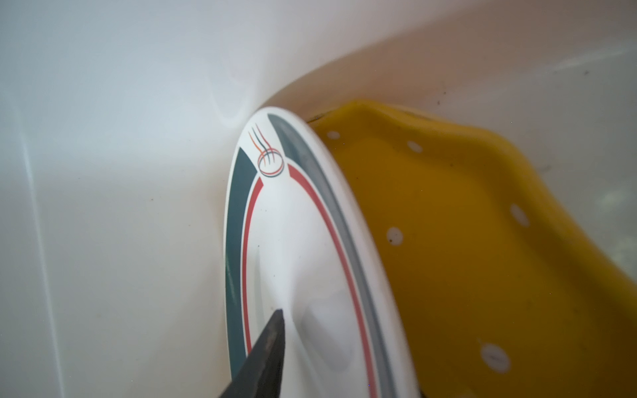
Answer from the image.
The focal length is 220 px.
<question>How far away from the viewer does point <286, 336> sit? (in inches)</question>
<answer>3.9 in</answer>
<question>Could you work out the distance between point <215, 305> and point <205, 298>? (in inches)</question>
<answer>0.4 in</answer>
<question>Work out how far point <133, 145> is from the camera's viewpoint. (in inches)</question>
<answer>4.6 in</answer>
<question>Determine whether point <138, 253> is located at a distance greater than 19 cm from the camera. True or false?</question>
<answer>false</answer>
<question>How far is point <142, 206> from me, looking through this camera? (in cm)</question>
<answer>13.9 cm</answer>
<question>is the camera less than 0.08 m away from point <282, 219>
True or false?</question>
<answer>false</answer>
